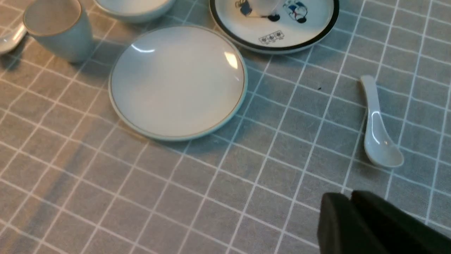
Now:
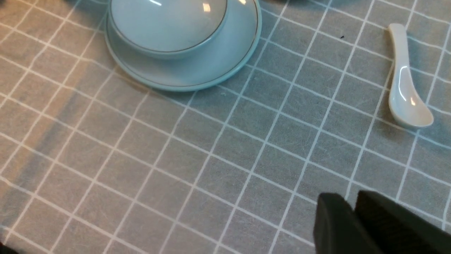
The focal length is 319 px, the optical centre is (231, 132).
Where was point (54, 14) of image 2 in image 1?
[62, 75]
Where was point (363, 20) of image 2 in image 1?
[337, 73]
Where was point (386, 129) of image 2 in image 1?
[363, 169]
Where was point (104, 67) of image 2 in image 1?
[108, 121]
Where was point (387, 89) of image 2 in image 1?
[362, 133]
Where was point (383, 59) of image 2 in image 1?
[357, 106]
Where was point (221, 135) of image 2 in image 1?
[214, 179]
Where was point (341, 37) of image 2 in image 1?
[319, 89]
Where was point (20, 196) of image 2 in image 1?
[29, 243]
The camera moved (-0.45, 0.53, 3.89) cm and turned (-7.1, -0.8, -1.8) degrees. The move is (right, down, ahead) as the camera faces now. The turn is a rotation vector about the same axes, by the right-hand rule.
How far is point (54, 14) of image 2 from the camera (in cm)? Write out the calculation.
Match in image 1: (62, 75)
Lens distortion: small
With the camera's turn undone = (62, 75) rotated by (7.1, 0.8, 1.8) degrees = (65, 28)
Shift in y = 28 - 14 = 14 px
Pixels from centre = 28 - 132 = -104 px
Depth = (focal length · move down - pixels from centre · move ahead) / shift = (319 · 0.53 - (-104) · 3.89) / 14 = (169.07 - (-404.56)) / 14 = 573.63 / 14 = 41.0 cm
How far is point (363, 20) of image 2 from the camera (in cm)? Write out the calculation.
Match in image 1: (337, 73)
Lens distortion: small
With the camera's turn undone = (337, 73) rotated by (7.1, 0.8, 1.8) degrees = (348, 34)
Shift in x = 348 - 363 = -15 px
Pixels from centre = 348 - 231 = 117 px
Depth = (focal length · move right - pixels from centre · move ahead) / shift = (319 · (-0.45) - 117 · 3.89) / (-15) = (-143.55 - 455.13) / (-15) = -598.68 / (-15) = 39.9 cm
